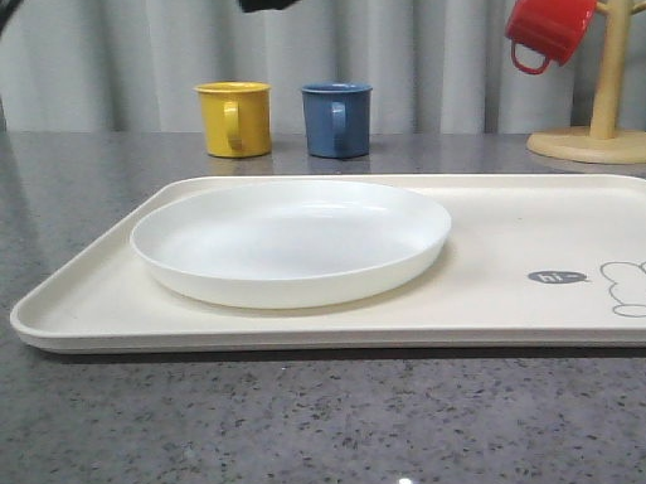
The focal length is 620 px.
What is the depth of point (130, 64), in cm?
81.1
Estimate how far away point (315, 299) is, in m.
0.295
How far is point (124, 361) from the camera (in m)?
0.267
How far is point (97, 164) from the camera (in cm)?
79.3
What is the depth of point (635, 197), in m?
0.490
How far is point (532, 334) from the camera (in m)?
0.260
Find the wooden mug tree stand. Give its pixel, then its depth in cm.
(602, 143), 66.2 cm
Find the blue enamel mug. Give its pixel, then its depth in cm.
(336, 121), 60.5 cm
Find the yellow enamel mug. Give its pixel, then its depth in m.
(236, 115), 0.602 m
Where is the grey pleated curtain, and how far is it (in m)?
(69, 64), 0.742 m
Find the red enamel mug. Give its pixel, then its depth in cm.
(554, 27), 60.5 cm
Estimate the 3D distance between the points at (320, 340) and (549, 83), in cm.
59.9
